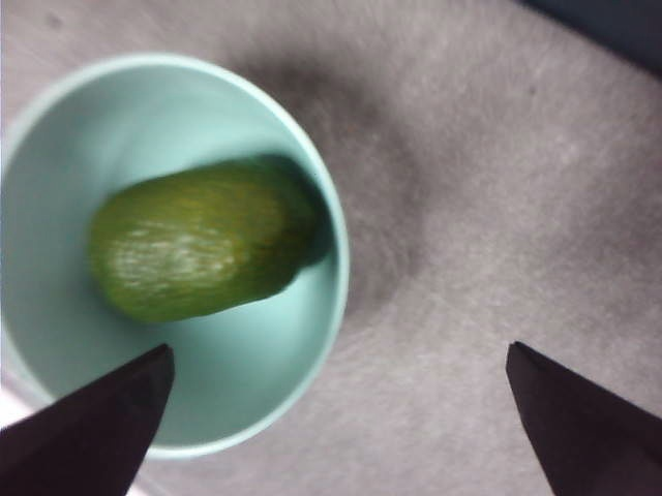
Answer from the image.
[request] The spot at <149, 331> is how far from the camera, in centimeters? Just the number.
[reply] 18.2
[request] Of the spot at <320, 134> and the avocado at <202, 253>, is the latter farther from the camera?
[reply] no
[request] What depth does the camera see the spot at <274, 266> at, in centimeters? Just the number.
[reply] 15.0
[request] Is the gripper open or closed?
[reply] The gripper is open, with a wide gap between its two dark fingers.
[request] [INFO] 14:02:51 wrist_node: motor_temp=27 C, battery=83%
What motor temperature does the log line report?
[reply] The log line reports a motor temperature of 27 C.
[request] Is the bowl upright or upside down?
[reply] The bowl is upright.
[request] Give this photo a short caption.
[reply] Green fruit in a pale teal bowl
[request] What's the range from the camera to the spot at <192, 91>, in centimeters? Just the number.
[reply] 14.6
